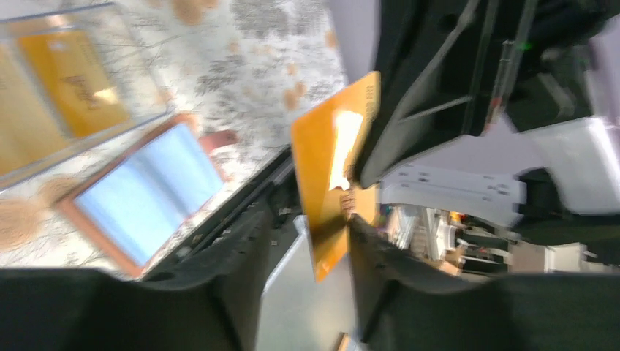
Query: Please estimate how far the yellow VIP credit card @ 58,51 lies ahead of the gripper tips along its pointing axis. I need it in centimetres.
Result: 17.5 cm
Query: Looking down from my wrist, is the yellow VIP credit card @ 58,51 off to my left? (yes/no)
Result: Yes
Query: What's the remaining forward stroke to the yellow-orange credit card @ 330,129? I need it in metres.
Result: 0.012 m
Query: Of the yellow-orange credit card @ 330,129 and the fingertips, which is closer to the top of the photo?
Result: The yellow-orange credit card @ 330,129
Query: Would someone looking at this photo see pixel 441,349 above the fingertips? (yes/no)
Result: No
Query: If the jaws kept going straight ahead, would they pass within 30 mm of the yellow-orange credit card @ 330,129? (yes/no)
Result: No
